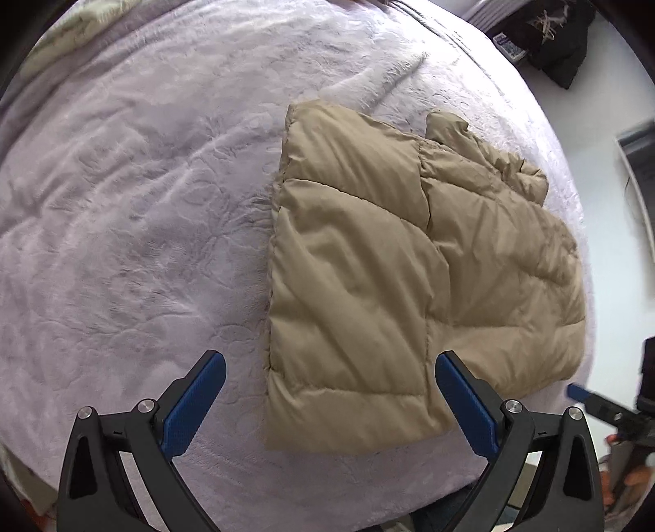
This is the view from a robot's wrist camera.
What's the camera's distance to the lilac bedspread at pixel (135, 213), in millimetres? 165 mm
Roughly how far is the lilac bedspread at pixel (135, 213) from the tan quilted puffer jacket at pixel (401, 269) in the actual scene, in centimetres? 21.5 cm
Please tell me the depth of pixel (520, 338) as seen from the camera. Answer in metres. 0.176 m
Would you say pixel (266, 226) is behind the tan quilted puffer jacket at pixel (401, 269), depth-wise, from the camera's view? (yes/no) yes
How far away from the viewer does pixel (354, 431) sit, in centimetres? 12.1 cm
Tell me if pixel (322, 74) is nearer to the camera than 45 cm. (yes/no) yes
